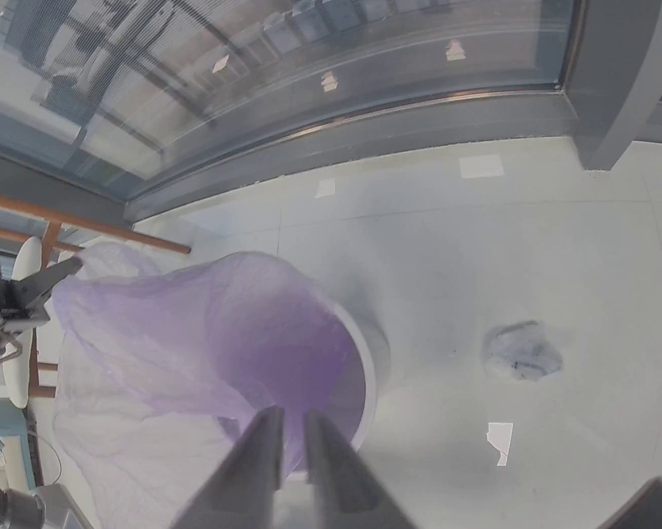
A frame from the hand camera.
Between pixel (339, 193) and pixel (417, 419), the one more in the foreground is pixel (417, 419).
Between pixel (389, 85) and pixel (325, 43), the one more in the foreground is pixel (325, 43).
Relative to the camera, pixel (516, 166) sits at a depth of 44cm.
